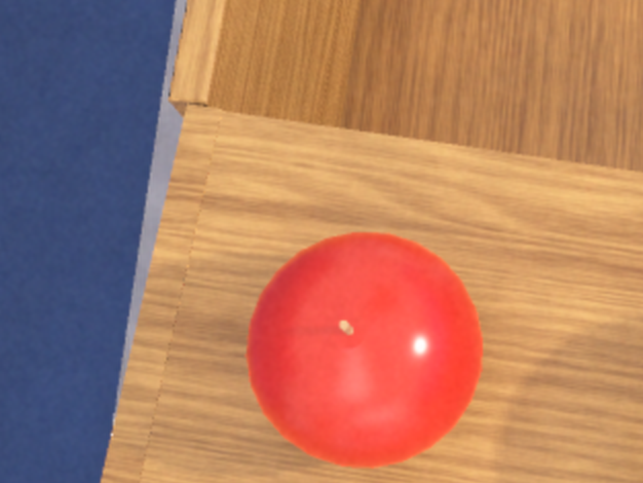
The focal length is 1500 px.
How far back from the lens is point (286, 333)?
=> About 450 mm.
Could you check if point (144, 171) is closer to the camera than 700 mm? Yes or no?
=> No.
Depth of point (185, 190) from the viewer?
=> About 533 mm.
